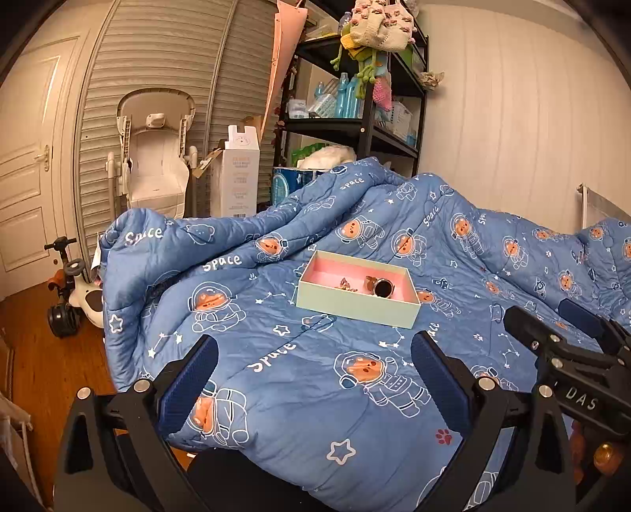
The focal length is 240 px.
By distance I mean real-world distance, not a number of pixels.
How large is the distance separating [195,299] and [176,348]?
0.085 meters

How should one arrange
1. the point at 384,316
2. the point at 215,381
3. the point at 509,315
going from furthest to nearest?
1. the point at 384,316
2. the point at 215,381
3. the point at 509,315

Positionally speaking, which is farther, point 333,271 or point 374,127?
point 374,127

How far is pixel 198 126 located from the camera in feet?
4.036

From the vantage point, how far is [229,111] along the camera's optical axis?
4.479ft

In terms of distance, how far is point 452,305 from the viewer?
17.39 inches

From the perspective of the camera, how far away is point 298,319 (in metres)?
0.355

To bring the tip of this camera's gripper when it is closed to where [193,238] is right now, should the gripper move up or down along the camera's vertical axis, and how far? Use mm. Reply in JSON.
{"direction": "up", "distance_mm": 79}

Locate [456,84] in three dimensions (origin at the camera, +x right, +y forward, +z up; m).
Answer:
(0.910, 1.020, 1.167)

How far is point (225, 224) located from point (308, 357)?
289 millimetres

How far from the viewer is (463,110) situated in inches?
42.02

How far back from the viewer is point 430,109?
1.209 m

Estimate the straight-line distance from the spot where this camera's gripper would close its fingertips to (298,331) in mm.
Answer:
209

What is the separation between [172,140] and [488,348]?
1.602 m

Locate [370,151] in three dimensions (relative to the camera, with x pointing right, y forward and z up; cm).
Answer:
(39.6, 154.7, 80.8)

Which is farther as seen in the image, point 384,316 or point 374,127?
point 374,127

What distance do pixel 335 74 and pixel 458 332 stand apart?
4.625 ft

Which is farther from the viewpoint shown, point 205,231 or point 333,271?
point 333,271

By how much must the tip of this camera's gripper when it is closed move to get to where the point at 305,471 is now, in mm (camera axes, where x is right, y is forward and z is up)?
(-8, 24, -146)

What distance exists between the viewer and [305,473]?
0.153 m

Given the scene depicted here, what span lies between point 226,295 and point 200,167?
526 mm

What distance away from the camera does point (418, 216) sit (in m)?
0.572

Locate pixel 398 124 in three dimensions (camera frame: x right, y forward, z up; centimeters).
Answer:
(44.5, 107.6, 75.3)

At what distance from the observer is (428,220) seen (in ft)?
1.905

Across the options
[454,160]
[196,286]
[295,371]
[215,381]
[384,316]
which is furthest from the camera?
[454,160]

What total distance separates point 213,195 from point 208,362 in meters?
0.788

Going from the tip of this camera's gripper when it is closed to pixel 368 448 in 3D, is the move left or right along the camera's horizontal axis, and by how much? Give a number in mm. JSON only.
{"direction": "right", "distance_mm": 50}
